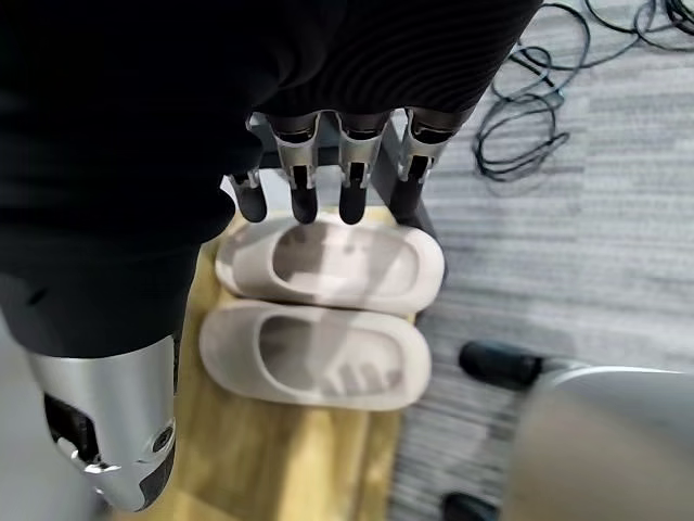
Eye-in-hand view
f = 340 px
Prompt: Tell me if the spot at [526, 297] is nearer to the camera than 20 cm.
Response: No

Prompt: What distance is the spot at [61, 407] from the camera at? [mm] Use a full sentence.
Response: The spot at [61, 407] lies at roughly 73 mm from the camera.

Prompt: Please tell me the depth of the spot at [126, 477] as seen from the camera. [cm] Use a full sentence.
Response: The camera is separated from the spot at [126, 477] by 9.0 cm.

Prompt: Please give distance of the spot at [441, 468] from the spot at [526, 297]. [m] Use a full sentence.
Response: From the spot at [441, 468] to the spot at [526, 297] it is 0.335 m.

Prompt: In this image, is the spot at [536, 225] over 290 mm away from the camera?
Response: Yes

